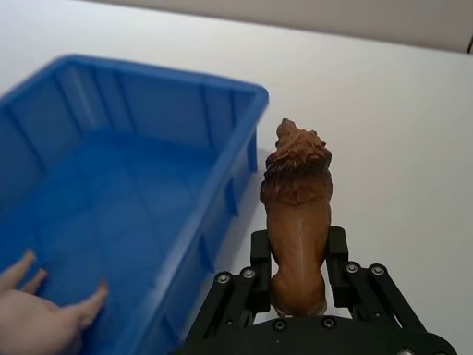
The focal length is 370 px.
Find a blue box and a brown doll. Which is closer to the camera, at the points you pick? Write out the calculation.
Blue box: pixel (126, 159), depth ≈ 30.8 cm
Brown doll: pixel (296, 189), depth ≈ 16.0 cm
Comparison: 16.0 < 30.8
Answer: brown doll
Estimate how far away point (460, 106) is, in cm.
39.1
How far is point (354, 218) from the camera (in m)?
0.283
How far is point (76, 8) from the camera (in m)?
0.520
